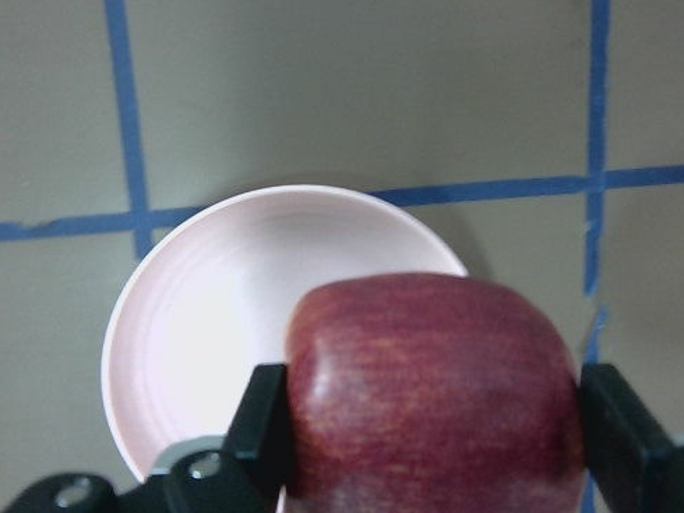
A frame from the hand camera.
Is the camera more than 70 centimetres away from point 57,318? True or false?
false

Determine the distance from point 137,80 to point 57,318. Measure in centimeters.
approx. 13.3 centimetres

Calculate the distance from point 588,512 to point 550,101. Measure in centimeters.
approx. 24.3 centimetres

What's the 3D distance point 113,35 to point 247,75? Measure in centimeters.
approx. 6.7 centimetres

